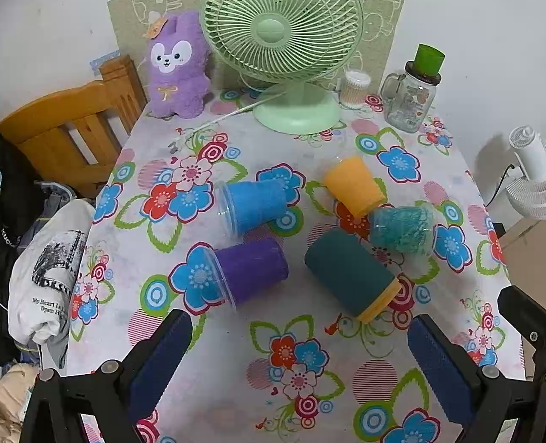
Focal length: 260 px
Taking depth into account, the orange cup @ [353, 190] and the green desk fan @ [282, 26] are 23.5 cm apart.
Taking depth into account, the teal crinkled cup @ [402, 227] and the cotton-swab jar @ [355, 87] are 32.8 cm apart.
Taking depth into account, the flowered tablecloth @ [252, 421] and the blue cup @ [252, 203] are 26.2 cm apart.
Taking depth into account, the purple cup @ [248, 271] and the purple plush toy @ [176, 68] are 40.3 cm apart.
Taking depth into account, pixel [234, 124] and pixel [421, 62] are 37.2 cm apart.
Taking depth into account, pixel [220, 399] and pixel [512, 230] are 156.2 cm apart.
